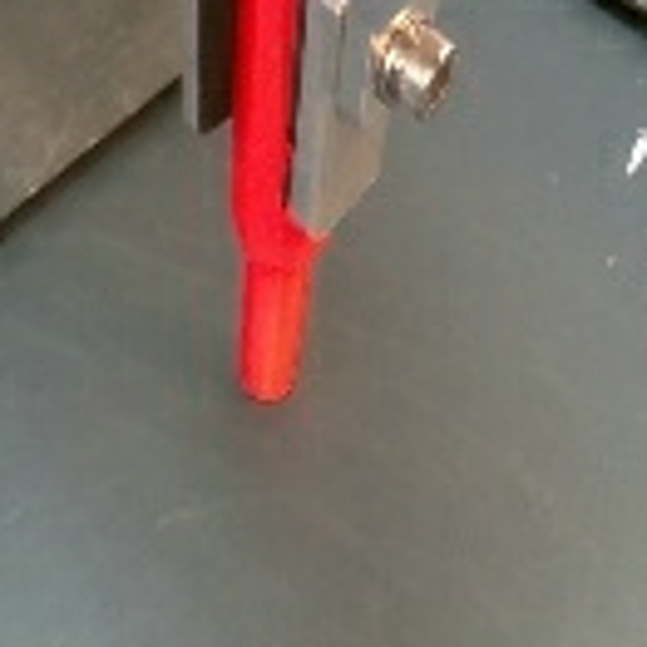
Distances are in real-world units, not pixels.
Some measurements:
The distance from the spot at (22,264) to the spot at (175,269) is 4.5 centimeters.
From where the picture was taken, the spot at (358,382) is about 20.7 centimeters away.
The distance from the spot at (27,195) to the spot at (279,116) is 11.1 centimeters.
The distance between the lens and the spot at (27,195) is 21.7 centimeters.
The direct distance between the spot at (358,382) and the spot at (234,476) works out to 3.8 centimeters.
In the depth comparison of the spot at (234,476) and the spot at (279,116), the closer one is the spot at (279,116).
